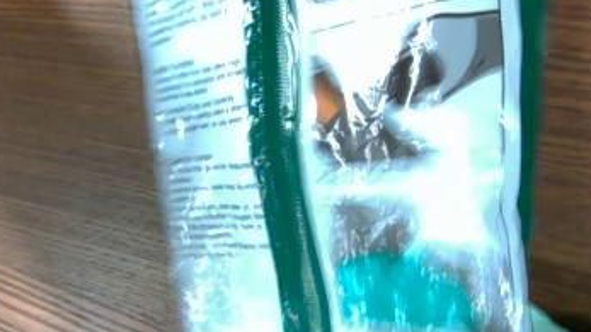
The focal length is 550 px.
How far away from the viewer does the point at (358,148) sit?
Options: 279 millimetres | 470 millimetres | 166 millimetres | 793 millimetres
166 millimetres

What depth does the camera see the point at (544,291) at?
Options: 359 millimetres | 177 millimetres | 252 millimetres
177 millimetres

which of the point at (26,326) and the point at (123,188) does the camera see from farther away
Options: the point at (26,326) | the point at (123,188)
the point at (26,326)

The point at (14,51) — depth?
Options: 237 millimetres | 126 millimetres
237 millimetres

